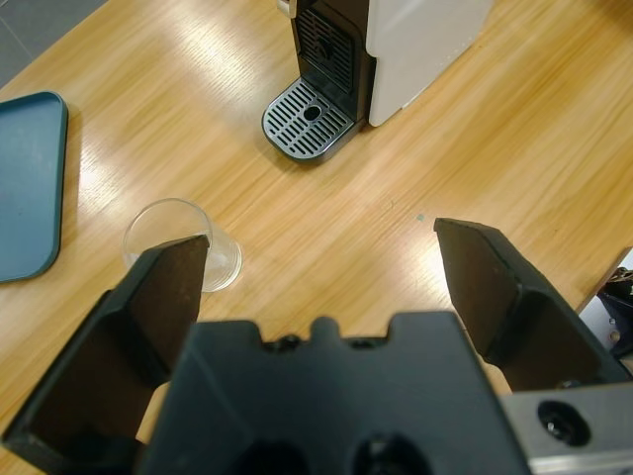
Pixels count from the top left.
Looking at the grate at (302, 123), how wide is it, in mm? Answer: 75 mm
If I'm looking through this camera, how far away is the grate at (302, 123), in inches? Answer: 12.3 in
